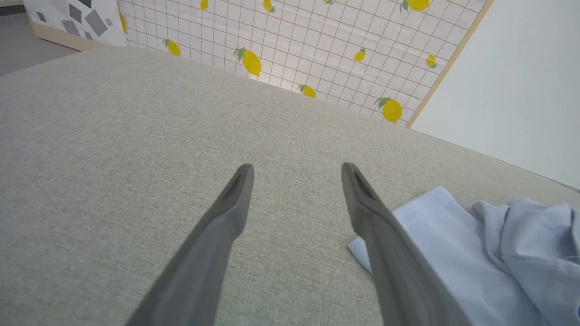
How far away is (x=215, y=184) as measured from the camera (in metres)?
0.192

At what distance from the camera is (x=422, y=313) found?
0.048 metres

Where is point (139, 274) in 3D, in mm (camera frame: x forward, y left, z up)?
(133, 93, -75)

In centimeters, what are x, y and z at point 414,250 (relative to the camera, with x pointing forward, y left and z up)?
(6.2, -3.6, -2.7)

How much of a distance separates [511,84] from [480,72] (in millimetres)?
148

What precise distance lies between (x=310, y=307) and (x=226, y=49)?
0.938 metres

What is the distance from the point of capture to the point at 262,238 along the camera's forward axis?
167 millimetres

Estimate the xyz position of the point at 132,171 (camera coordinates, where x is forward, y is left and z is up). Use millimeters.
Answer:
(183, 132, -14)

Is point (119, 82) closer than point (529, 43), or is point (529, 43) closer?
point (119, 82)

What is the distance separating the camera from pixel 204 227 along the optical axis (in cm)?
7.2

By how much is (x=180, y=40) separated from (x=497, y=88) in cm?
134.7

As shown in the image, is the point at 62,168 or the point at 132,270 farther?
the point at 62,168

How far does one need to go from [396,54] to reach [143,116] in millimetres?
807

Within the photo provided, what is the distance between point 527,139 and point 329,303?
1410mm

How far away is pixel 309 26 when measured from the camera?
2.517ft

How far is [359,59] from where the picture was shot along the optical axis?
2.612 feet

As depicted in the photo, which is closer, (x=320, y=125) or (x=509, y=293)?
(x=509, y=293)

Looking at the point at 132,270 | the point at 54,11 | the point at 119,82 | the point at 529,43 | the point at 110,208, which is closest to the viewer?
the point at 132,270

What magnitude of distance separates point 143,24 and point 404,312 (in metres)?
1.184

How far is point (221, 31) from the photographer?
0.836 m

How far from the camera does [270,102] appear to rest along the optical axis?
0.333 metres

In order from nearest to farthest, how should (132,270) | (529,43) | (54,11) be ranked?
(132,270) < (529,43) < (54,11)

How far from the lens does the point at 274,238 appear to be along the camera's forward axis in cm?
16.9
